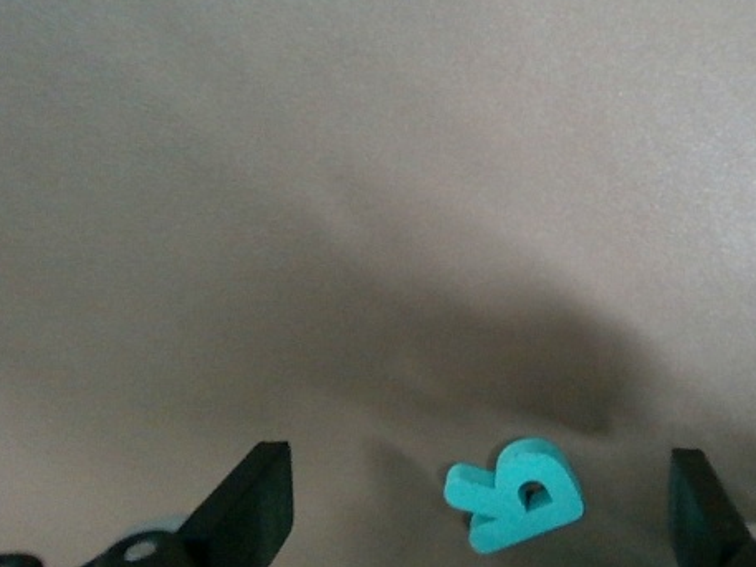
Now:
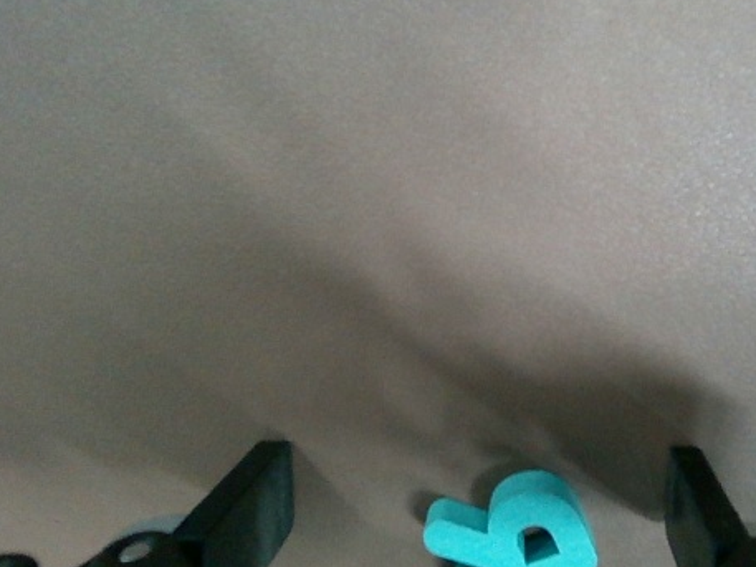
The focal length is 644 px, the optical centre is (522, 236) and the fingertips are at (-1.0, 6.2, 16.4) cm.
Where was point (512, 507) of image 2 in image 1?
[513, 467]
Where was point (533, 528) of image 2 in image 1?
[531, 483]
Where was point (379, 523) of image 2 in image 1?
[400, 474]
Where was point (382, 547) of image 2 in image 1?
[410, 501]
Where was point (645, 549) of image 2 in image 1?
[626, 498]
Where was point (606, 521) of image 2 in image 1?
[592, 475]
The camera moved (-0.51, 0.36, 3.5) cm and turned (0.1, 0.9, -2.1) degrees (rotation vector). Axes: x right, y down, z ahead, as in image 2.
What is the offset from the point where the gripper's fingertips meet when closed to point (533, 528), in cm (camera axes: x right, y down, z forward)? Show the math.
Same point in image 1: (531, 483)
Lens distortion: small
With the camera's turn undone = (531, 483) rotated by (-0.1, -0.9, 2.1) degrees = (512, 484)
Disparity in y = 484 − 528 = -44 px
Pixels from centre = 484 − 236 = 248 px
Depth = (focal length × move down − pixels from centre × move ahead) ÷ disparity = (644 × 0.36 − 248 × 3.5) ÷ (-44) = (231.84 − 868) ÷ (-44) = -636.16 ÷ (-44) = 14.5 cm
Right of the camera = (x − centre x) × depth ÷ focal length = (533 − 522) × 14.5 ÷ 644 = 0.2 cm
Down from the camera = (y − centre y) × depth ÷ focal length = (528 − 236) × 14.5 ÷ 644 = 6.6 cm
Offset = (right, down, depth) − fingertips = (0.2, 6.6, 14.5) − (-1.0, 6.2, 16.4) = (1.2, 0.4, -1.9) cm
Between the fingers? yes
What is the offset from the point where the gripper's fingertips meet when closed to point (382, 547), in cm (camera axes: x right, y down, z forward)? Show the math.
Same point in image 1: (410, 501)
Lens distortion: small
With the camera's turn undone = (410, 501) rotated by (-0.1, -0.9, 2.1) degrees = (390, 499)
Disparity in y = 499 − 547 = -48 px
Pixels from centre = 499 − 236 = 263 px
Depth = (focal length × move down − pixels from centre × move ahead) ÷ disparity = (644 × 0.36 − 263 × 3.5) ÷ (-48) = (231.84 − 920.5) ÷ (-48) = -688.66 ÷ (-48) = 14.3 cm
Right of the camera = (x − centre x) × depth ÷ focal length = (382 − 522) × 14.3 ÷ 644 = -3.1 cm
Down from the camera = (y − centre y) × depth ÷ focal length = (547 − 236) × 14.3 ÷ 644 = 6.9 cm
Offset = (right, down, depth) − fingertips = (-3.1, 6.9, 14.3) − (-1.0, 6.2, 16.4) = (-2.1, 0.7, -2.1) cm
Between the fingers? maybe
